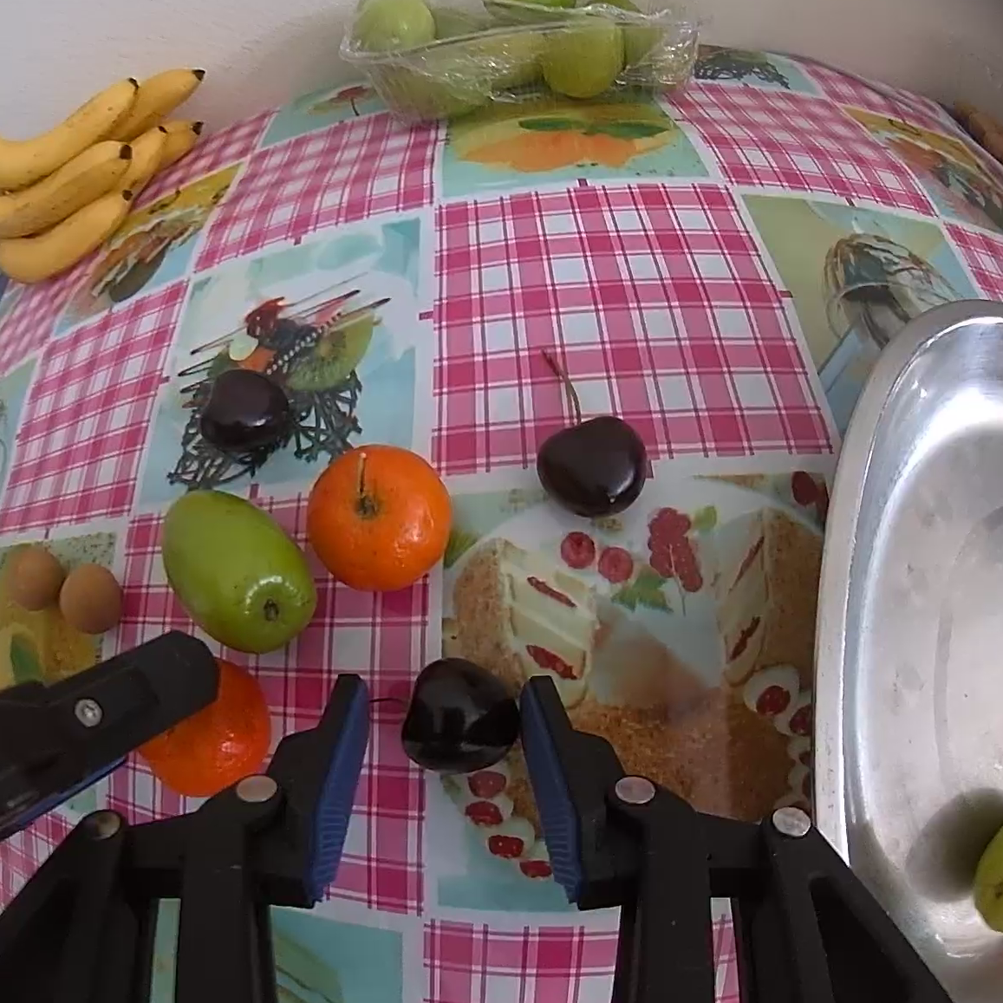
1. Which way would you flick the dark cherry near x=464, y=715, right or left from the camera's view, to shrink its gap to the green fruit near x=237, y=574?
left
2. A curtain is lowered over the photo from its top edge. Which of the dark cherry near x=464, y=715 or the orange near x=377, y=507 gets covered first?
the orange
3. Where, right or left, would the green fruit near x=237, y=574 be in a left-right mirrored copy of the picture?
right
